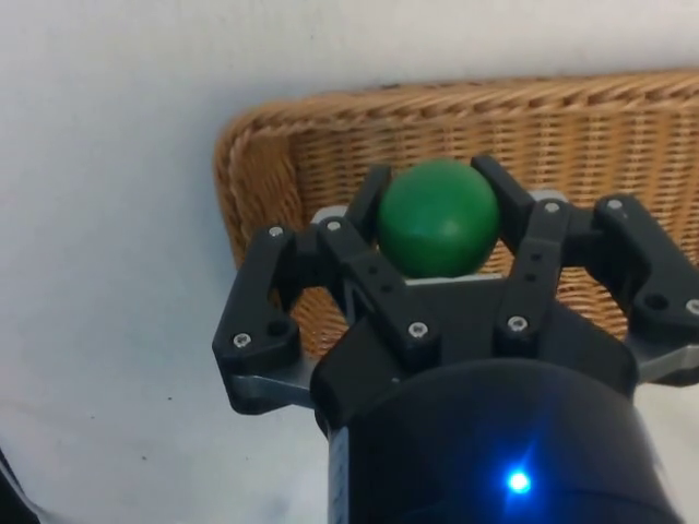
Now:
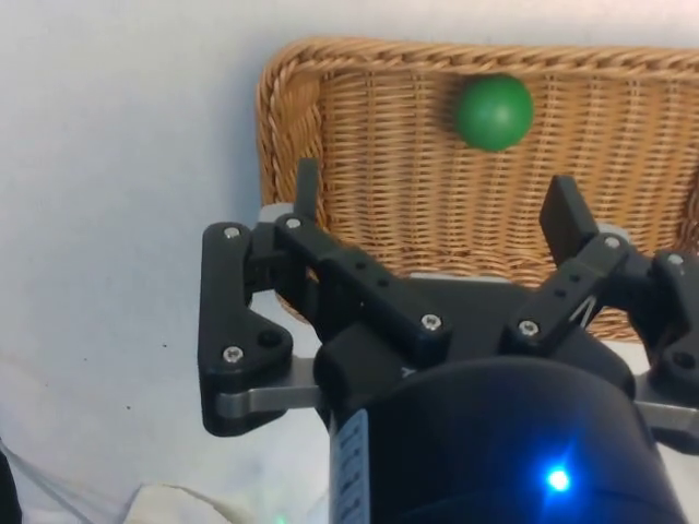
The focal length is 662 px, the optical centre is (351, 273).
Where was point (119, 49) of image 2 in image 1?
[73, 118]
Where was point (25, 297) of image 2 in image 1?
[20, 365]
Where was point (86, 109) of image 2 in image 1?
[49, 181]
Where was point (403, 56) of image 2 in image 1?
[368, 112]
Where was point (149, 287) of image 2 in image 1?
[143, 346]
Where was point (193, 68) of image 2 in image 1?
[154, 129]
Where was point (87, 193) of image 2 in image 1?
[65, 262]
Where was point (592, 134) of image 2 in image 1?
[595, 160]
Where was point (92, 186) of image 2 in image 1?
[68, 254]
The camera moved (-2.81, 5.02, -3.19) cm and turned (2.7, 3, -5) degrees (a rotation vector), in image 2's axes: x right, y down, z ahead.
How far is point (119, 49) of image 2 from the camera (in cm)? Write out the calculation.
In image 1: (73, 118)
Lens distortion: small
Corrected for the turn = (73, 118) rotated by (-2.7, -3, 5) degrees = (48, 122)
Disparity in y = 122 - 49 = 73 px
Pixels from centre = 122 - 273 = -151 px
Depth = (focal length * move down - pixels from centre * move ahead) / disparity = (662 * 5.02 - (-151) * (-3.19)) / 73 = (3323.24 - 481.69) / 73 = 2841.55 / 73 = 38.9 cm
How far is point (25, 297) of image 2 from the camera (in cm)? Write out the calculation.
In image 1: (20, 365)
Lens distortion: small
Corrected for the turn = (20, 365) rotated by (-2.7, -3, 5) degrees = (-35, 368)
Disparity in y = 368 - 297 = 71 px
Pixels from centre = 368 - 273 = 95 px
Depth = (focal length * move down - pixels from centre * move ahead) / disparity = (662 * 5.02 - 95 * (-3.19)) / 71 = (3323.24 - (-303.05)) / 71 = 3626.29 / 71 = 51.1 cm
